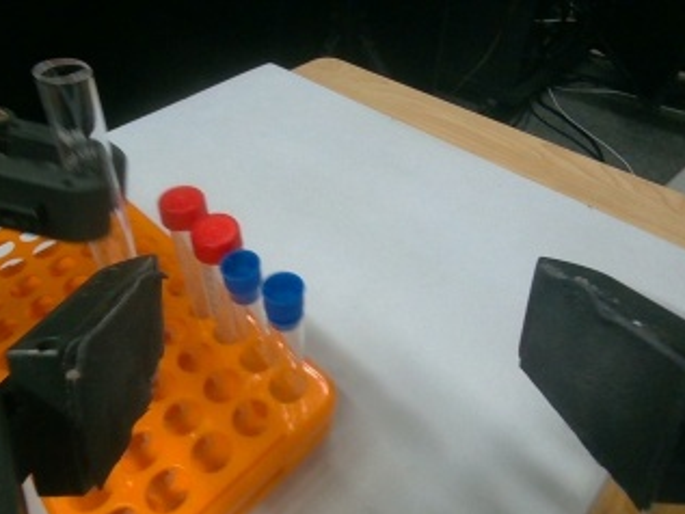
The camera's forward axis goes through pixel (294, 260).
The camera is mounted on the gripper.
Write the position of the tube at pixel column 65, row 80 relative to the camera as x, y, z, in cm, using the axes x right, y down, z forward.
[-6.4, -5.0, 13.1]
